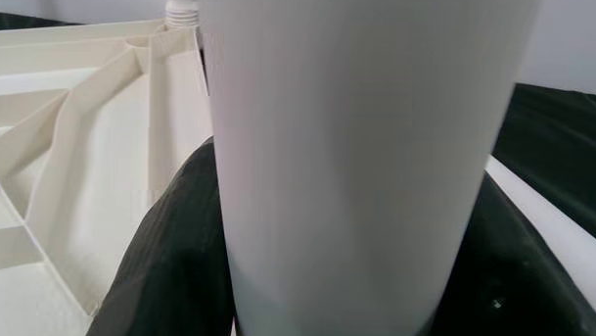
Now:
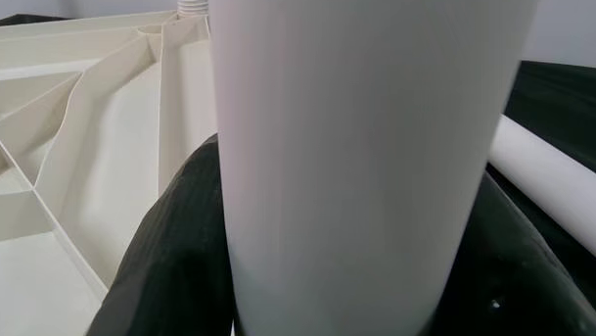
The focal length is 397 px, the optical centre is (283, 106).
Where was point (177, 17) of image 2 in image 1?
[165, 28]
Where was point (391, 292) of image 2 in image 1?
out of view
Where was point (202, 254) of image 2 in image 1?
on the gripper
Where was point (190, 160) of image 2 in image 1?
on the gripper
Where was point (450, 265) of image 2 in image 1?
on the gripper
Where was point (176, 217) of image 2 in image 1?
on the gripper
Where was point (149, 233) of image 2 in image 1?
on the gripper
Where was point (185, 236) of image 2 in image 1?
on the gripper
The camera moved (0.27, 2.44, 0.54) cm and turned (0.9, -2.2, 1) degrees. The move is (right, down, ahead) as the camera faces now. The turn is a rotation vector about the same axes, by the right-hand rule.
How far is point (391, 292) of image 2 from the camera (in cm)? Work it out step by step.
Same point in image 1: out of view, so can't triangulate
Depth ≈ 5.4 cm
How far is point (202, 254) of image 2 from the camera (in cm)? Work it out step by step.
Same point in image 1: it moves with the camera, so can't triangulate
Depth ≈ 5.5 cm
